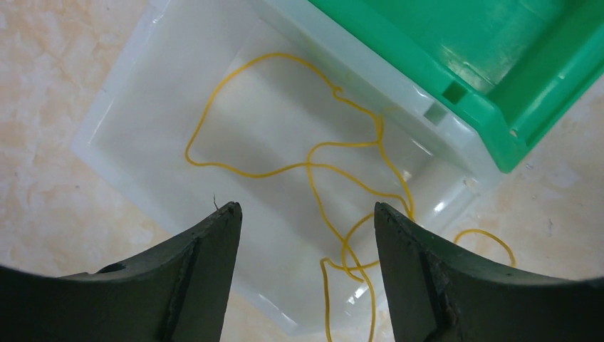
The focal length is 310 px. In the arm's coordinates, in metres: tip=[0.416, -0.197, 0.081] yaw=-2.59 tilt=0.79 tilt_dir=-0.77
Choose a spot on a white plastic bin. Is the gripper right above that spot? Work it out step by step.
White plastic bin: at (278, 114)
Spot straight below the gripper: (328, 190)
Offset right in the image: about -0.034 m
Offset up in the image: about 0.050 m
Image right, in the arm's axes = (cos(yaw), sin(yaw)) = (cos(-2.59), sin(-2.59)) = (-0.852, -0.524)
Image up, in the arm's axes = (-sin(yaw), cos(yaw)) = (0.524, -0.852)
Move = offset right * image right + offset up * image up = -0.034 * (-0.852, -0.524) + 0.050 * (0.524, -0.852) = (0.055, -0.025) m
New position = tip + move = (0.416, -0.197) + (0.055, -0.025) = (0.471, -0.222) m
Length of the move = sqrt(0.055^2 + (-0.025)^2) = 0.060 m
Lined up (within 0.02 m)? 0.060 >= 0.02, so no
